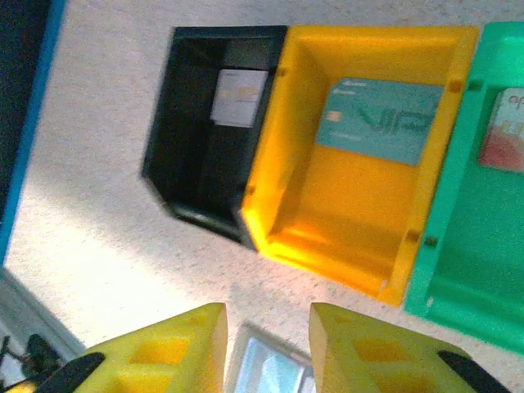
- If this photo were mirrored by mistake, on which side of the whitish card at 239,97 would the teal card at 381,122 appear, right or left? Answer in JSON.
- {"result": "left"}
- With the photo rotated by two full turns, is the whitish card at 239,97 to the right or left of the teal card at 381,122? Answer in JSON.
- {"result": "left"}
